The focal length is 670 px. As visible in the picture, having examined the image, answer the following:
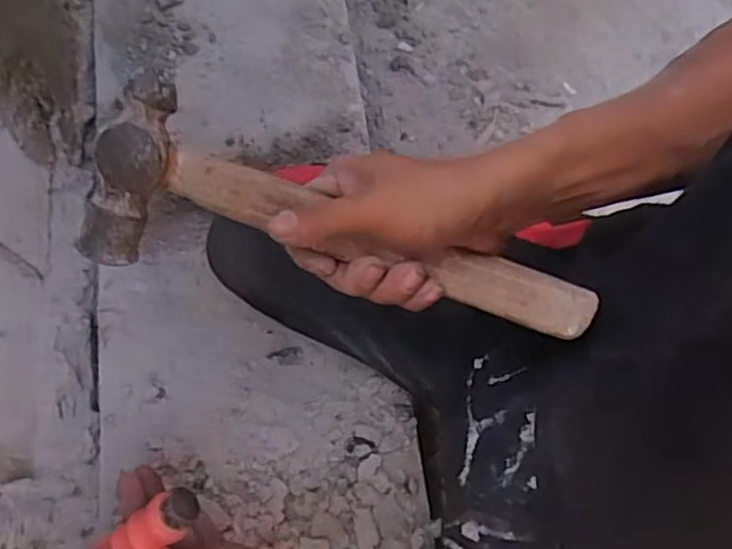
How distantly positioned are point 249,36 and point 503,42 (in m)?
0.376

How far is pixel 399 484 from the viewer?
62.5cm

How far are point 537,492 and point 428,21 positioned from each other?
2.358 ft

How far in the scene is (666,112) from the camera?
379mm

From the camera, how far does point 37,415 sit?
583 mm

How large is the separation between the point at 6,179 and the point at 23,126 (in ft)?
0.218

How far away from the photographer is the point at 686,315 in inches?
13.08

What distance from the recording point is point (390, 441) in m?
0.638

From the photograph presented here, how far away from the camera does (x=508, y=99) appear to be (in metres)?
0.918

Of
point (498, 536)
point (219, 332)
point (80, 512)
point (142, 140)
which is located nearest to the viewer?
point (142, 140)

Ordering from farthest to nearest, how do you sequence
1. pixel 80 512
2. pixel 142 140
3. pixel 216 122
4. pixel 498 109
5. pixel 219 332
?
pixel 498 109, pixel 216 122, pixel 219 332, pixel 80 512, pixel 142 140

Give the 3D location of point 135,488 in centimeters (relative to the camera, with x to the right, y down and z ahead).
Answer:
(-16.0, 14.7, 45.3)

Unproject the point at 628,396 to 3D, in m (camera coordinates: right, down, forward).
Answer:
(0.144, 0.068, 0.379)

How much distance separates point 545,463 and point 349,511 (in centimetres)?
21.4

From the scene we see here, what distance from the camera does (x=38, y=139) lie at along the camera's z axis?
658 mm

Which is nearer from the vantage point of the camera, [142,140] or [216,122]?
[142,140]

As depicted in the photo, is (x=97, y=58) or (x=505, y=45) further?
(x=505, y=45)

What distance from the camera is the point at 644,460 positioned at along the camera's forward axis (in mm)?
347

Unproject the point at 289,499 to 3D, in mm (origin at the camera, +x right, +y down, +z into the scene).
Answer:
(-71, 206, 608)

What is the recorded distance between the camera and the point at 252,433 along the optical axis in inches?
24.78

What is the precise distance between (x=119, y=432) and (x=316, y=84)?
0.434 meters

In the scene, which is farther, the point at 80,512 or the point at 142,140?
the point at 80,512

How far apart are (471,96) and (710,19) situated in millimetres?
362
